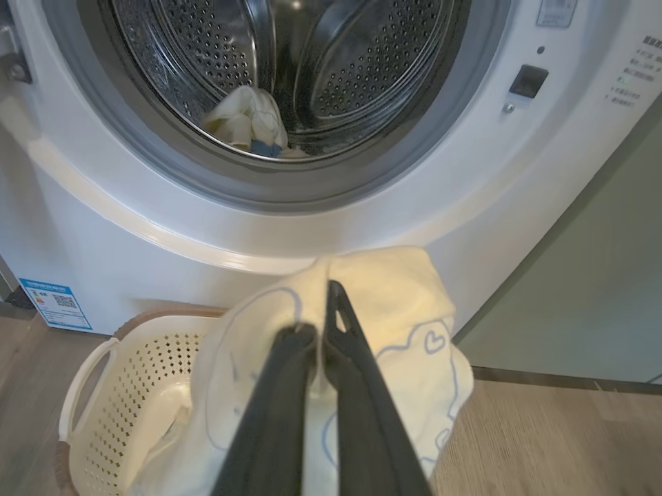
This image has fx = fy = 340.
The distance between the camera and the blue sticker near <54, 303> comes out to 17.6 in.
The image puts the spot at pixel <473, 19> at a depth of 8.9 in.
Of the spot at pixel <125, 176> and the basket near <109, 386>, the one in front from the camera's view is the spot at pixel <125, 176>.
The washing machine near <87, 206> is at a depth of 12.8 in.
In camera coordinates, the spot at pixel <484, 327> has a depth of 18.3 in.
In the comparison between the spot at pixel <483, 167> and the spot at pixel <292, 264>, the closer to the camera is the spot at pixel <483, 167>.
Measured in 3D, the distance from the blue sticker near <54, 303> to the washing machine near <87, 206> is 8.6 in.
